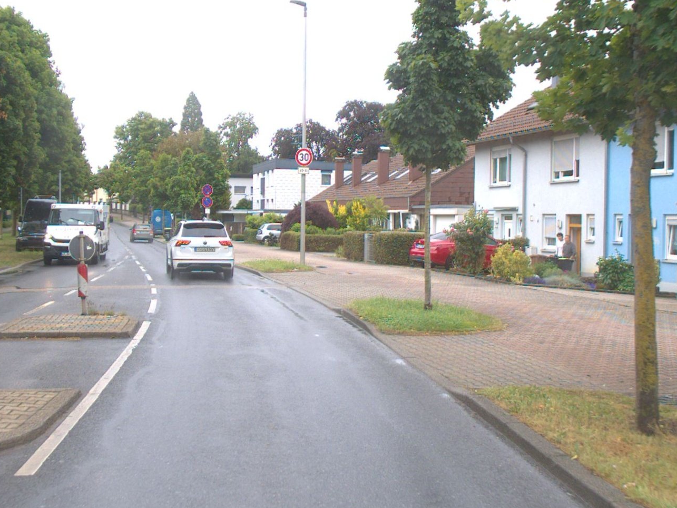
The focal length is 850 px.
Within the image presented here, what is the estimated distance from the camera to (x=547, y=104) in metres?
7.87

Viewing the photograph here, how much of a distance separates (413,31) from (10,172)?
70.8 ft

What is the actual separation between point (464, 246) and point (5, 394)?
70.2 ft

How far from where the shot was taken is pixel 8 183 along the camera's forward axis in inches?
1237

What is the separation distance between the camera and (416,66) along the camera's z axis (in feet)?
46.3

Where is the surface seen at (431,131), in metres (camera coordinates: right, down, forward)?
(1.60, -2.02, 14.73)

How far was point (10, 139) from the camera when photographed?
3138 cm

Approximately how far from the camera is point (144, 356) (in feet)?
34.1

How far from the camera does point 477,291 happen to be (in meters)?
19.8

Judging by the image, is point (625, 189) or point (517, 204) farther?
point (517, 204)

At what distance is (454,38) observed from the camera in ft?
47.7

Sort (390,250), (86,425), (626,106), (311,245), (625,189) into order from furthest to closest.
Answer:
(311,245) → (390,250) → (625,189) → (626,106) → (86,425)

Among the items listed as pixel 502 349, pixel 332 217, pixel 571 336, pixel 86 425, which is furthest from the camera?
pixel 332 217

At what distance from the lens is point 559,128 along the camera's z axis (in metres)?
7.47

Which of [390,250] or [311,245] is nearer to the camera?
[390,250]

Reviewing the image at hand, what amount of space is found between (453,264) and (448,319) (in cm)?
1442

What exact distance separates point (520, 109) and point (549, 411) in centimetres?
3225

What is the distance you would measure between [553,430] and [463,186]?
40896 mm

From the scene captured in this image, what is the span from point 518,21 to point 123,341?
6.82 metres

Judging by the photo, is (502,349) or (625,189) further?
(625,189)

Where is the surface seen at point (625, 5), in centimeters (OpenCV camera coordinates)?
(202, -167, 604)

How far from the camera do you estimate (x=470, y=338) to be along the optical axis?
41.0ft

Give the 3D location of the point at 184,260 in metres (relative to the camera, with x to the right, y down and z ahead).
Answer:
(-4.28, 0.18, 23.46)
